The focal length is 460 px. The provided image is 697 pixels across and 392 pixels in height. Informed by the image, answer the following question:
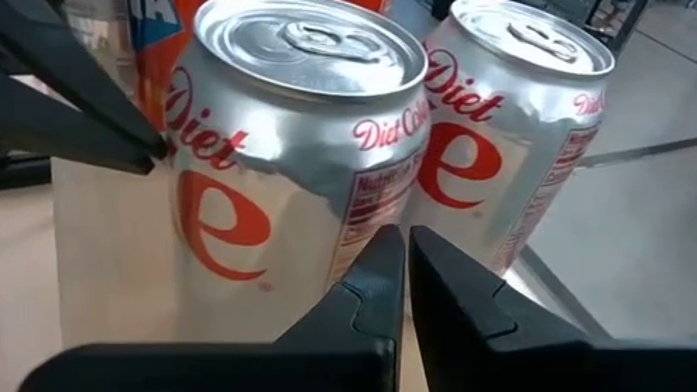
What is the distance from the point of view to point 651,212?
2087 millimetres

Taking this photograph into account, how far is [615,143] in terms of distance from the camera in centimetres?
253.5

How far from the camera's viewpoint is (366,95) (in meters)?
0.093

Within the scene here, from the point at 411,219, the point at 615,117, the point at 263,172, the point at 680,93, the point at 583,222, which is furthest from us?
the point at 680,93

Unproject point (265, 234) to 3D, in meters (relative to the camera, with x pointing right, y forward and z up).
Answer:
(-0.018, 0.104, -0.009)

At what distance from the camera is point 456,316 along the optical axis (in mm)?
69

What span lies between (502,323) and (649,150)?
305.0cm

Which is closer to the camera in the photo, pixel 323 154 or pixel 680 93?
pixel 323 154

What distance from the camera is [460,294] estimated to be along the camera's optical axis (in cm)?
7.1

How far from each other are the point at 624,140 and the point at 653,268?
1.079 metres

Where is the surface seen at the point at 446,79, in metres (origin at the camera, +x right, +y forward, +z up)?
(0.030, 0.135, 0.035)

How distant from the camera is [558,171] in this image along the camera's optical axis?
0.141 meters

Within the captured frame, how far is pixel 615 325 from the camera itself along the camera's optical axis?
1539 mm

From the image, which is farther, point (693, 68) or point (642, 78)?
point (693, 68)

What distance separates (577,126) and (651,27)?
5378 mm

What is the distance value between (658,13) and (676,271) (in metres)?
4.301

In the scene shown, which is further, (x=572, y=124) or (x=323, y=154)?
(x=572, y=124)

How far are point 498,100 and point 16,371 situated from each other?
0.324 m

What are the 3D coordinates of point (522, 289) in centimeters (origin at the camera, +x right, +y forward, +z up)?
(8.6, 22.3, -4.6)

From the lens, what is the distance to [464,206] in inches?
5.95

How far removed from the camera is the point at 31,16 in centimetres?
10.8

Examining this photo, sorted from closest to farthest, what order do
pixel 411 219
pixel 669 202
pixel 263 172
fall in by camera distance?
pixel 263 172 → pixel 411 219 → pixel 669 202
